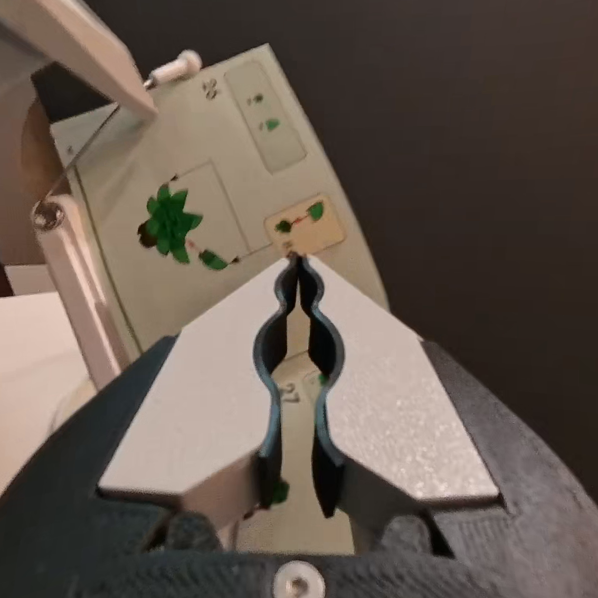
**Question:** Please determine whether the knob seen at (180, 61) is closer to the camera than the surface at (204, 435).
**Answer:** nope

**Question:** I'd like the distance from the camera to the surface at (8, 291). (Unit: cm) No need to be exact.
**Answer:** 29

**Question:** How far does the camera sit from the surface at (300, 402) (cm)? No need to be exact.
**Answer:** 17

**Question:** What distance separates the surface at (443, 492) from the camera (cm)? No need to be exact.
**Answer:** 6

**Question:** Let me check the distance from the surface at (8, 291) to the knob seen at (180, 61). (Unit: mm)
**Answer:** 211

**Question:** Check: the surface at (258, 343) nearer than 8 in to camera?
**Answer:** yep

